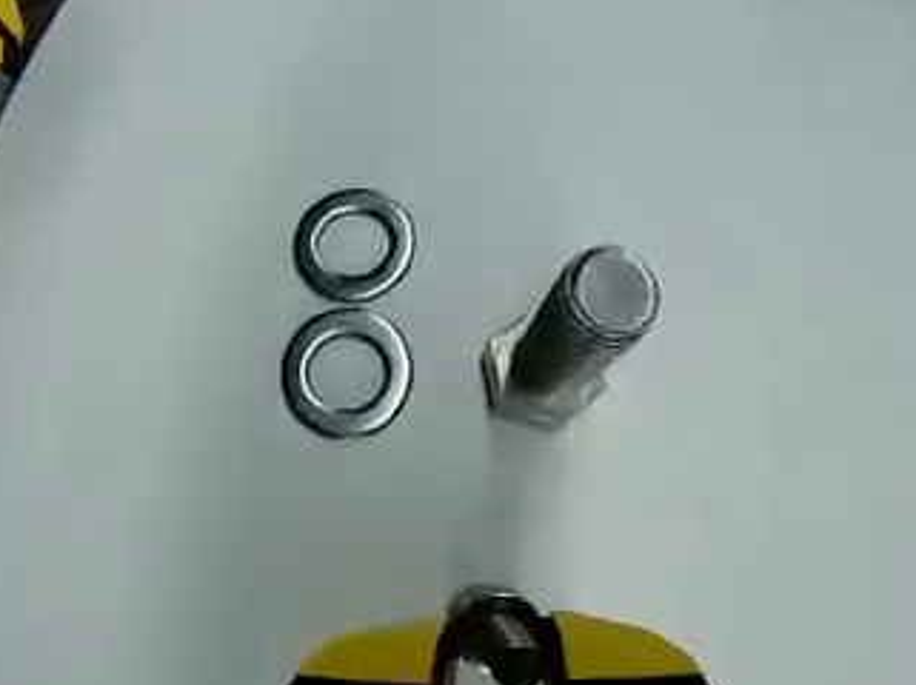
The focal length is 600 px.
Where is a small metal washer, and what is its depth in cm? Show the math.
Pixel: (352, 323)
Opposite edges: (283, 373), (412, 373)
Span in the image = 412 - 283 = 129 px
Physical span ≈ 3.6 cm
Depth = focal length × physical span / span in the image = 600 × 3.6 / 129 = 16.7 cm
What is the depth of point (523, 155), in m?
0.19
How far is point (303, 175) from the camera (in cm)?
17.9
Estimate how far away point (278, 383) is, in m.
0.16
